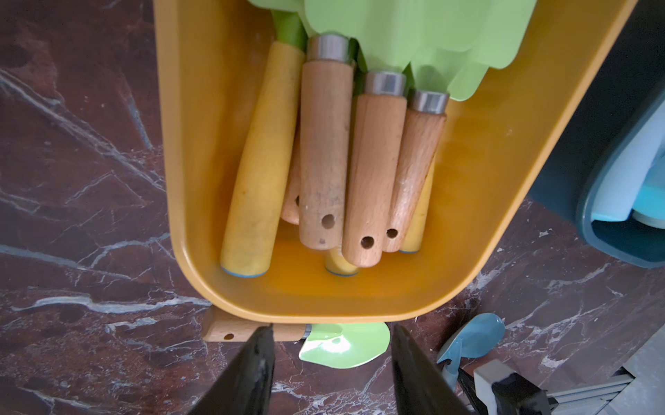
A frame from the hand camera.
> Please report the distance between the lens and the point at 123,355. (Unit: cm)
19.8 cm.
> The point at 87,364 farther than the point at 145,247 by? (Unit: cm)
3.2 cm.
> Tell me which of the point at 370,111 and the point at 538,285 is more distant from the lens.
The point at 538,285.
